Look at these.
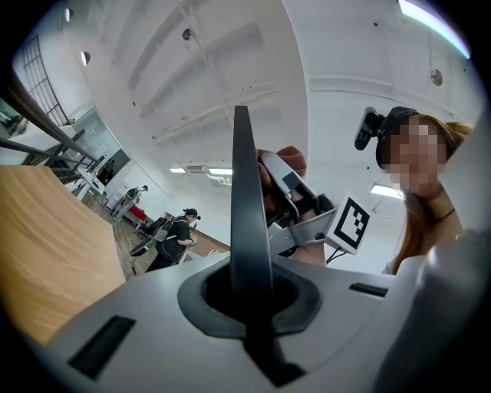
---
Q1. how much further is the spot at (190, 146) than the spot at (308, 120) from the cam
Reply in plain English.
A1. The difference in camera distance, the spot at (190, 146) minus the spot at (308, 120), is 3.03 m.

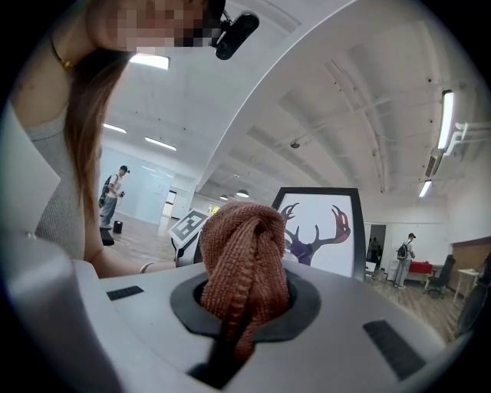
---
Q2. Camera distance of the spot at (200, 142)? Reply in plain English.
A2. The spot at (200, 142) sits 4.60 m from the camera.

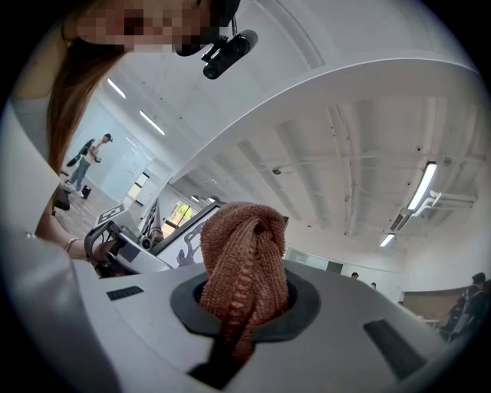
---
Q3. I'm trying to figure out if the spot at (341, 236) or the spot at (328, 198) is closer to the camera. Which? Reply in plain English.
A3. Depth-wise, of the spot at (341, 236) and the spot at (328, 198), the nearer is the spot at (328, 198).

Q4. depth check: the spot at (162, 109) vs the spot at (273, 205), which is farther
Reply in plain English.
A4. Seen from the camera, of the spot at (162, 109) and the spot at (273, 205) the further one is the spot at (273, 205).

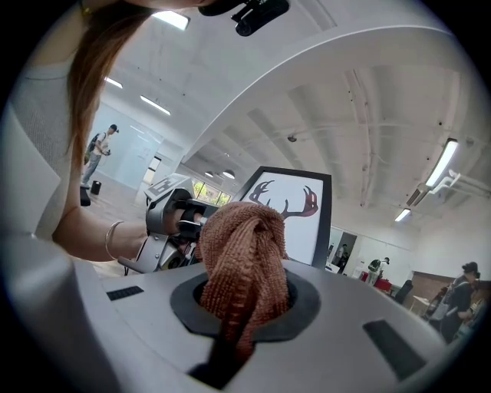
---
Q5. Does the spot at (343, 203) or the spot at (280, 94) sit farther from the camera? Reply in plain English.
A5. For the spot at (343, 203) versus the spot at (280, 94), the deeper object is the spot at (343, 203).

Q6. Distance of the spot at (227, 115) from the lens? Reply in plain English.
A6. The z-distance from the camera to the spot at (227, 115) is 1.58 m.

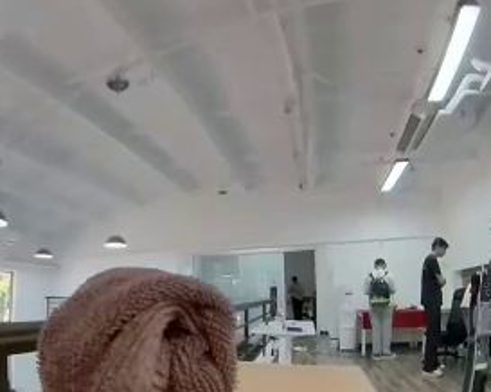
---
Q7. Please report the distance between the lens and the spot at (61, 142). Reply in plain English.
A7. Along the camera's viewing axis, the spot at (61, 142) is 4.26 m out.

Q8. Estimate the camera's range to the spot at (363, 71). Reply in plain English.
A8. The camera depth at the spot at (363, 71) is 3.34 m.

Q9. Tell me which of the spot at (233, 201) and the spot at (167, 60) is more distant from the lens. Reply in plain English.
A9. Comparing the spot at (233, 201) with the spot at (167, 60), the object at greater depth is the spot at (233, 201).

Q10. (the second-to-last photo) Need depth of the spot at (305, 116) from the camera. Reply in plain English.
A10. Measured from the camera, the spot at (305, 116) is 2.35 m away.

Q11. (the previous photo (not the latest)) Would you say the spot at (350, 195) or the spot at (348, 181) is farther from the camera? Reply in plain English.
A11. When the spot at (350, 195) and the spot at (348, 181) are compared by camera distance, the farther is the spot at (350, 195).

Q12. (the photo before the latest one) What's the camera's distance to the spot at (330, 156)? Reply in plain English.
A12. The camera sees the spot at (330, 156) at a depth of 3.05 m.

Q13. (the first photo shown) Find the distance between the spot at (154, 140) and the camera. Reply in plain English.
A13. The spot at (154, 140) has a depth from the camera of 4.47 m.

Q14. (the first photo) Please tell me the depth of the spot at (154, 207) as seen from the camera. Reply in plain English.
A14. Looking through the camera, the spot at (154, 207) is about 4.94 m away.

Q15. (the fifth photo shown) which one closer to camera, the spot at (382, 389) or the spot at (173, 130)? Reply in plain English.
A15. In the depth comparison of the spot at (382, 389) and the spot at (173, 130), the closer one is the spot at (382, 389).

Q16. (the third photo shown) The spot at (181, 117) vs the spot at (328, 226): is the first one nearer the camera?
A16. yes

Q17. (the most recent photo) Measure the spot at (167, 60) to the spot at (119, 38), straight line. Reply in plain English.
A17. In the real scene, the spot at (167, 60) and the spot at (119, 38) are separated by 0.60 m, point to point.

